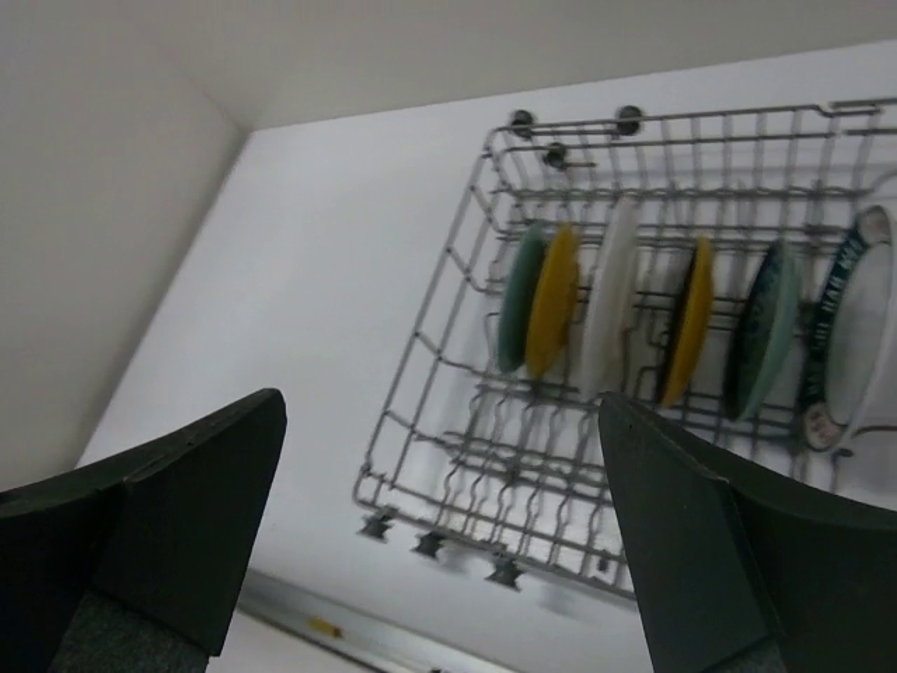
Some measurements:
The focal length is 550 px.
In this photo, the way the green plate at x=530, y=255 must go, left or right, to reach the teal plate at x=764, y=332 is right.
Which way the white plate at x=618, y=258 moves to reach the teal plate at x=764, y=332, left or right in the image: right.
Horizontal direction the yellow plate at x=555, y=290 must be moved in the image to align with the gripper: left.
